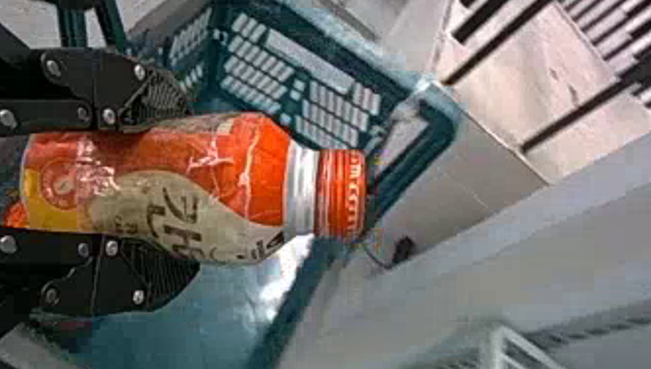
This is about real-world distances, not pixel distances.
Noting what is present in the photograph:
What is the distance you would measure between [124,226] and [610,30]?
3.607 meters

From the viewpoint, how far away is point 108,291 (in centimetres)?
13.8

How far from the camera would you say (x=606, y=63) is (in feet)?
8.177

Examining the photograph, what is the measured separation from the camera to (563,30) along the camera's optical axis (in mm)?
2285

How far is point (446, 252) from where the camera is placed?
1.100ft

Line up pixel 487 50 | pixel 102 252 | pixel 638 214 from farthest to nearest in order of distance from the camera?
pixel 487 50, pixel 638 214, pixel 102 252

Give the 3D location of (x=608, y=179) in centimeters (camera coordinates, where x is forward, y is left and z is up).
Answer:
(23.9, -16.0, 0.3)

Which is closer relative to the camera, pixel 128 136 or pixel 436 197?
pixel 128 136

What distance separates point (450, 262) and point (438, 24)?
3.815 feet

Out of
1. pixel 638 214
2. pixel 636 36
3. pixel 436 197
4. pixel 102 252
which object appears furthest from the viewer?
pixel 636 36

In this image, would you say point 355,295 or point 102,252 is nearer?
point 102,252

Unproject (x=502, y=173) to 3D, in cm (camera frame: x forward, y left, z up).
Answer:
(108.9, -45.4, 2.8)

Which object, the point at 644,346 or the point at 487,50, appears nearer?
the point at 644,346

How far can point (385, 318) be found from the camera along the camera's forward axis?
37.7 centimetres

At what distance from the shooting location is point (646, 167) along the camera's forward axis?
8.75 inches

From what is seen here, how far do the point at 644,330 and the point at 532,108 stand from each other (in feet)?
3.793

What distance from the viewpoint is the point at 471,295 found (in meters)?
0.316

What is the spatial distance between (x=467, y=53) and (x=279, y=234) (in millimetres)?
1230

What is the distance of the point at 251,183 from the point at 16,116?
0.064 meters

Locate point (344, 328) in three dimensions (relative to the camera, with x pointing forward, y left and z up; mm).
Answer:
(420, -18, -142)

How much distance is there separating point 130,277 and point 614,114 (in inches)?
79.98

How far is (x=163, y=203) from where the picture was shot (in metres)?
0.140

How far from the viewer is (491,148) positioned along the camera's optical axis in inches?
41.48
